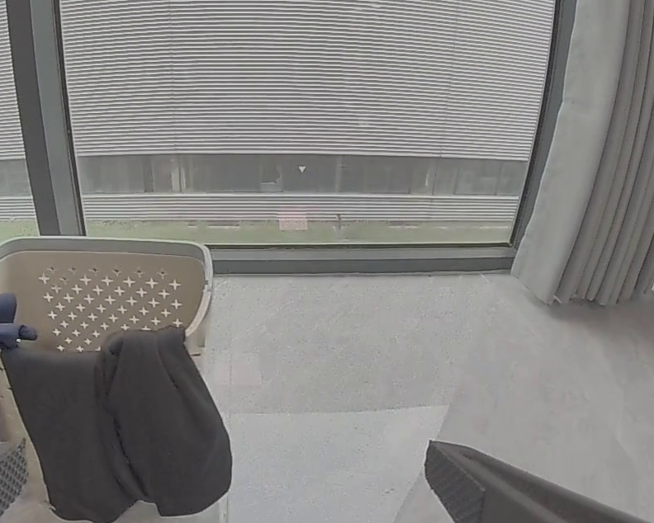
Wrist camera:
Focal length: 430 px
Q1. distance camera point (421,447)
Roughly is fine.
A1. 793 mm

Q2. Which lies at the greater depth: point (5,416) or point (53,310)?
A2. point (53,310)

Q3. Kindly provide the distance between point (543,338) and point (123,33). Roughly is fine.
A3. 1372 mm

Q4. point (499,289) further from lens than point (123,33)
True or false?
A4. true

